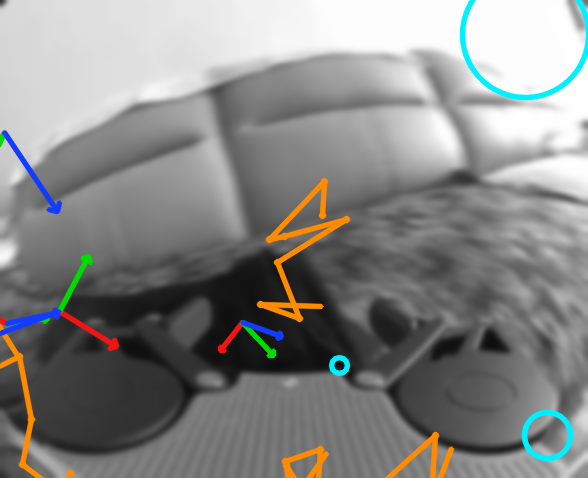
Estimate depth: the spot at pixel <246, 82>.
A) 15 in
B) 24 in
B)
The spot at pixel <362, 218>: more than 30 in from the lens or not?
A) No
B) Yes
A)
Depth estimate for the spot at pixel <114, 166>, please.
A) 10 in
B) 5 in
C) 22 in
C)
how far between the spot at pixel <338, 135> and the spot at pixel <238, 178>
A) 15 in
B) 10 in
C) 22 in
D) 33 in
B)
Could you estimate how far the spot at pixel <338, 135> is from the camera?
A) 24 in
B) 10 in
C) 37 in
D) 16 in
A)
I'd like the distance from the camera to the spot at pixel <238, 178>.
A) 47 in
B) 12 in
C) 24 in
C)
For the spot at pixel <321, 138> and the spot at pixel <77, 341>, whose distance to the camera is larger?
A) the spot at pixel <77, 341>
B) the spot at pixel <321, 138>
B)
